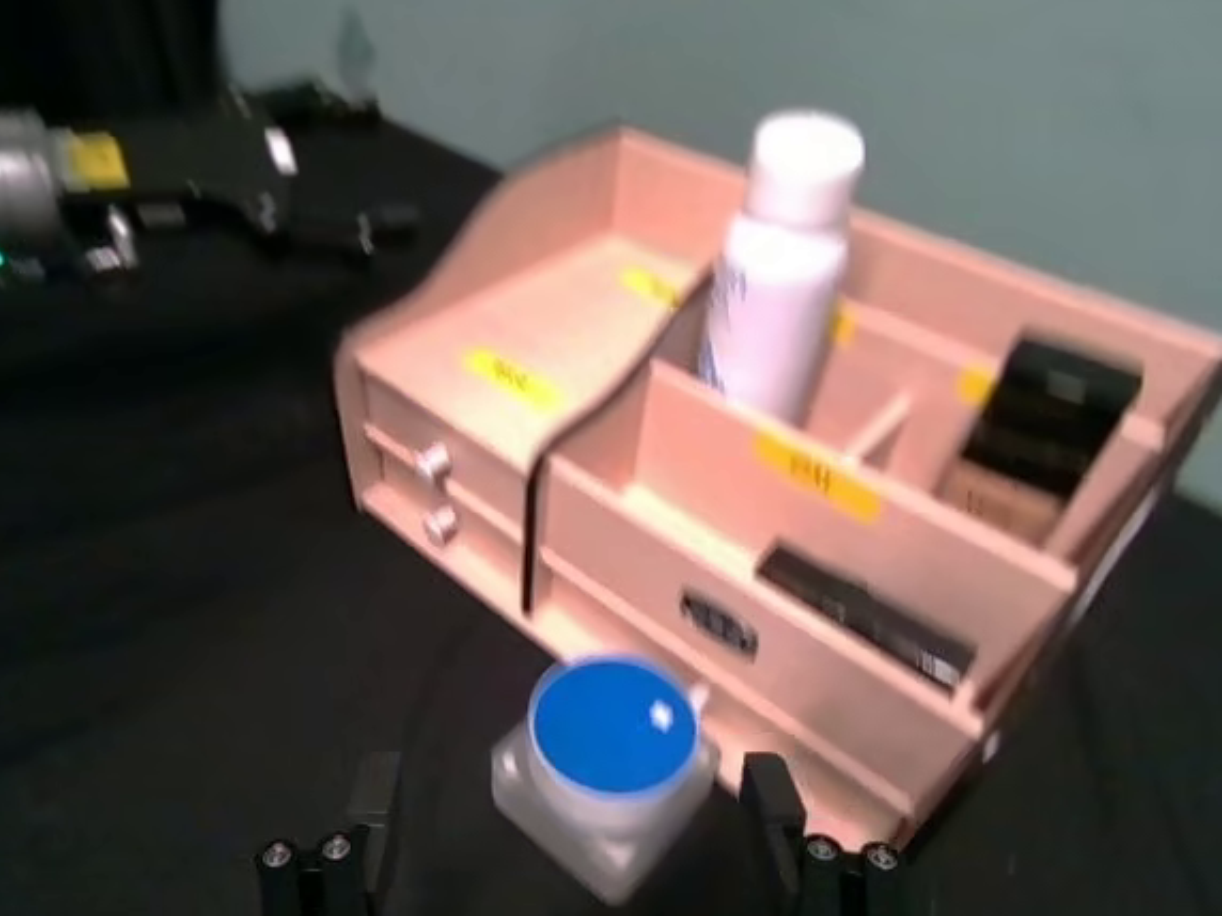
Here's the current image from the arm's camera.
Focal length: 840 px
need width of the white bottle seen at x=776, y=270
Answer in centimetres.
Roughly 4.0 cm.
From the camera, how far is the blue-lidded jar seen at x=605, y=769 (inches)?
Roughly 10.0 in.
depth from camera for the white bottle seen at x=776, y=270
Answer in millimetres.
Roughly 278 mm.
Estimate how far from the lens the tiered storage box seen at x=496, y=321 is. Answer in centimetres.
Roughly 38.2 cm.
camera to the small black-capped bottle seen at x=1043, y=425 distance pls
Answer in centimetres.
Roughly 26.0 cm.
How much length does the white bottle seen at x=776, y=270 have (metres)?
Roughly 0.100 m.
